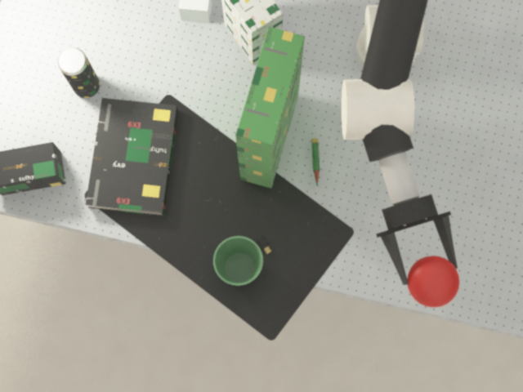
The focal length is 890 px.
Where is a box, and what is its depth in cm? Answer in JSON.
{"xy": [251, 23], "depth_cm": 156.5}
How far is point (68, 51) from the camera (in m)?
1.58
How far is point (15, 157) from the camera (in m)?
1.61
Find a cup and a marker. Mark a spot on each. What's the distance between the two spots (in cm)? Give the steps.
Cup: at (238, 260), depth ≈ 162.9 cm
Marker: at (315, 158), depth ≈ 166.2 cm
Gap across the image ≈ 23.8 cm
Depth gap = 166.2 − 162.9 = 3.3 cm
Distance = √(gap across the image² + depth gap²) = √(23.8² + 3.3²) = 24.0 cm
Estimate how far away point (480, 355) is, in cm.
225.8
